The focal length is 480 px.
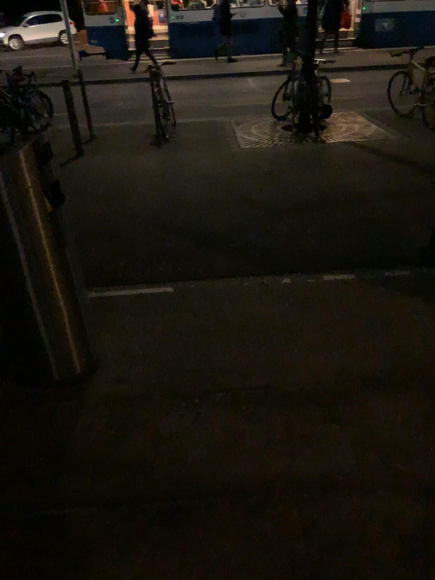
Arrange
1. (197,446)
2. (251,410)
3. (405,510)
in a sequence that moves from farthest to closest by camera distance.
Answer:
1. (251,410)
2. (197,446)
3. (405,510)

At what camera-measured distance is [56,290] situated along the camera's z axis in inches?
75.7

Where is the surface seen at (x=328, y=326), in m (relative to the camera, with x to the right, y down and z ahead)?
(0.56, 0.21, 2.39)

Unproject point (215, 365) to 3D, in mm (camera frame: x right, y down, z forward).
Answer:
(-6, 369, 2182)

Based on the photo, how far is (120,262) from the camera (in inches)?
139

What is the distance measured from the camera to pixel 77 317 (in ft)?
6.74

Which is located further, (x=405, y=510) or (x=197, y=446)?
(x=197, y=446)

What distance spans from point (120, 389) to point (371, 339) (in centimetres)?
119

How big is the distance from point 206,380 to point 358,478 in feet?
2.43

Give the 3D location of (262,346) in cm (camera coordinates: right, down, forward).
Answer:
(22, 30, 228)

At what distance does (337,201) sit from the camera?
439cm

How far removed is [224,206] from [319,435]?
2.92 m

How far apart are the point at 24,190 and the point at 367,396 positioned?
1.54m

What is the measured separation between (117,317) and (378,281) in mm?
1492

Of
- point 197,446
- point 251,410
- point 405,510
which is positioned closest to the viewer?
point 405,510

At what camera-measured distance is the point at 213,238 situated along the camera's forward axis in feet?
12.5

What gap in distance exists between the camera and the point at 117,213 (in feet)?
14.4

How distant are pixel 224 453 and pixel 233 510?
0.23m

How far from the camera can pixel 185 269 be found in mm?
3355

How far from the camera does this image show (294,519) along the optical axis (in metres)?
1.52

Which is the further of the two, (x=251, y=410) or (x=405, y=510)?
(x=251, y=410)

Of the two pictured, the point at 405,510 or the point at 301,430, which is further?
the point at 301,430

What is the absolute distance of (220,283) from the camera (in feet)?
9.29
